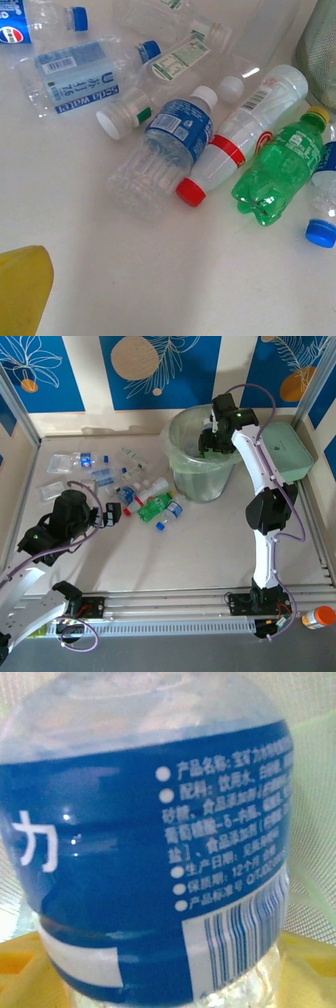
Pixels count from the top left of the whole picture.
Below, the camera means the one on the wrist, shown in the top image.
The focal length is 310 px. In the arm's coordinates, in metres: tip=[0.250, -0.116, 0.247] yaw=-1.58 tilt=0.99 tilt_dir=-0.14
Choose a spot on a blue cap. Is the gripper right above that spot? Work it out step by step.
Blue cap: pixel (322, 234)
Going straight down, the gripper lands at: (162, 304)
Offset right in the image ≈ 0.155 m
Offset up in the image ≈ 0.063 m
Image right, in the arm's axes = (cos(yaw), sin(yaw)) = (cos(-1.58), sin(-1.58)) = (-0.009, -1.000)
Image up, in the arm's axes = (-sin(yaw), cos(yaw)) = (1.000, -0.009)
Move = offset right · image right + offset up · image up = 0.155 · (-0.009, -1.000) + 0.063 · (1.000, -0.009) = (0.062, -0.156) m
Target = tip + move = (0.250, -0.116) + (0.062, -0.156) = (0.312, -0.272) m
Distance to move = √(0.062² + (-0.156)²) = 0.168 m
Lined up (within 0.02 m)? 0.168 ≥ 0.02, so no
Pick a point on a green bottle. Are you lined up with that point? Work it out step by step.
Green bottle: pixel (280, 165)
Going straight down, the gripper lands at: (162, 304)
Offset right in the image ≈ 0.111 m
Offset up in the image ≈ 0.126 m
Image right, in the arm's axes = (cos(yaw), sin(yaw)) = (cos(-1.58), sin(-1.58)) = (-0.009, -1.000)
Image up, in the arm's axes = (-sin(yaw), cos(yaw)) = (1.000, -0.009)
Move = offset right · image right + offset up · image up = 0.111 · (-0.009, -1.000) + 0.126 · (1.000, -0.009) = (0.125, -0.112) m
Target = tip + move = (0.250, -0.116) + (0.125, -0.112) = (0.375, -0.228) m
Distance to move = √(0.125² + (-0.112)²) = 0.168 m
Lined up (within 0.02 m)? 0.168 ≥ 0.02, so no
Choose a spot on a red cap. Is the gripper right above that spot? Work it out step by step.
Red cap: pixel (191, 192)
Going straight down, the gripper lands at: (162, 304)
Offset right in the image ≈ 0.022 m
Offset up in the image ≈ 0.102 m
Image right, in the arm's axes = (cos(yaw), sin(yaw)) = (cos(-1.58), sin(-1.58)) = (-0.009, -1.000)
Image up, in the arm's axes = (-sin(yaw), cos(yaw)) = (1.000, -0.009)
Move = offset right · image right + offset up · image up = 0.022 · (-0.009, -1.000) + 0.102 · (1.000, -0.009) = (0.102, -0.023) m
Target = tip + move = (0.250, -0.116) + (0.102, -0.023) = (0.352, -0.139) m
Distance to move = √(0.102² + (-0.023)²) = 0.105 m
Lined up (within 0.02 m)? 0.105 ≥ 0.02, so no
